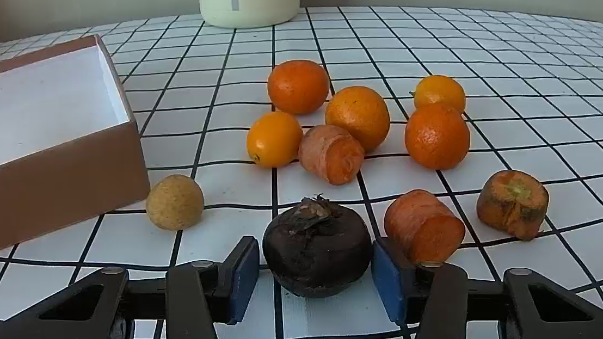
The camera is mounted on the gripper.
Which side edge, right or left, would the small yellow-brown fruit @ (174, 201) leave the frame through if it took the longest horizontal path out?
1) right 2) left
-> 1
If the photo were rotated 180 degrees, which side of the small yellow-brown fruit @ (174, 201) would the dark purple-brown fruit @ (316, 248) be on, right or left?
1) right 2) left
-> 2
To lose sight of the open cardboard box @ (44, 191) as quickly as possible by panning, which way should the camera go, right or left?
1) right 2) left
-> 1
